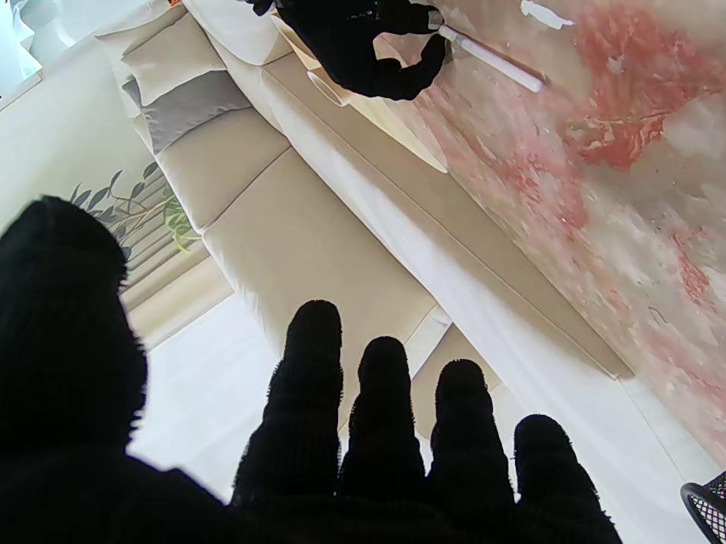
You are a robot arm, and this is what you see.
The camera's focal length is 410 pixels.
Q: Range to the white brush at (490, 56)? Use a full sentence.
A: Looking through the camera, the white brush at (490, 56) is about 32.0 cm away.
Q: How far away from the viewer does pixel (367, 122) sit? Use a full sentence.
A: Along the camera's viewing axis, pixel (367, 122) is 70.7 cm out.
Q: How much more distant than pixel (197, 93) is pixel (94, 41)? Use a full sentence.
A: The depth offset of pixel (94, 41) relative to pixel (197, 93) is 15.5 cm.
